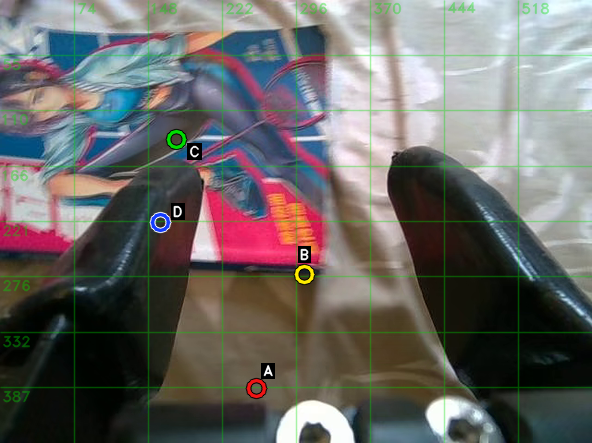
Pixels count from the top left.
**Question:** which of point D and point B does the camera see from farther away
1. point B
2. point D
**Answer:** 1

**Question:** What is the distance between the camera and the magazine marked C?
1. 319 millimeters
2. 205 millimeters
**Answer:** 2

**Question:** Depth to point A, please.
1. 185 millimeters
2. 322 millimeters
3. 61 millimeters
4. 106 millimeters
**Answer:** 1

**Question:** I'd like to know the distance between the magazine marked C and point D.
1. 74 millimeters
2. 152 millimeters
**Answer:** 2

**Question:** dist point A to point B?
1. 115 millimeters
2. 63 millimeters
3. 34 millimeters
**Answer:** 2

